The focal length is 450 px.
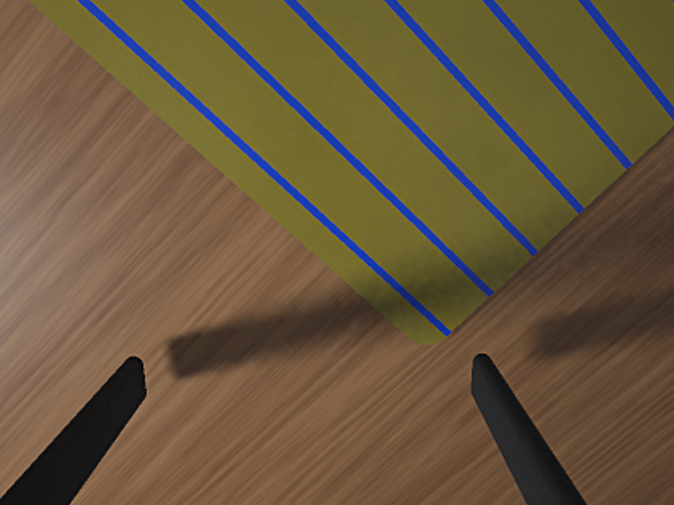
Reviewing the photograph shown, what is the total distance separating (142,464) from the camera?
165 millimetres

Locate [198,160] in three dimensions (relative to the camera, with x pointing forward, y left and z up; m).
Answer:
(0.134, 0.041, 0.028)

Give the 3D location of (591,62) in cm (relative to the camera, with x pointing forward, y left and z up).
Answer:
(12.9, -7.4, 5.5)

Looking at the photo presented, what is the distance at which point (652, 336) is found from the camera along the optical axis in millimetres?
161

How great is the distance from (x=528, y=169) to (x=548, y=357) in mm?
68

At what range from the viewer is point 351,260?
0.144 metres

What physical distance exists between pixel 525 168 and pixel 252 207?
84 mm

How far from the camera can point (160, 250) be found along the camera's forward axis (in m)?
0.142

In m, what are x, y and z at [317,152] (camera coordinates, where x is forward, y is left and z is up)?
(0.133, 0.006, 0.030)

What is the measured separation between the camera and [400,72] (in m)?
0.128

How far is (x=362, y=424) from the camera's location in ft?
0.542

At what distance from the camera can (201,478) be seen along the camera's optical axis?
0.168 m

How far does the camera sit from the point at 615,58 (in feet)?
0.425

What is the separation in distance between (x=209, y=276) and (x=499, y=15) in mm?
116

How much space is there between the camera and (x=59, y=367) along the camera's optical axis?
0.152 m

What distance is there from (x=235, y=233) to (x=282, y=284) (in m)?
0.022
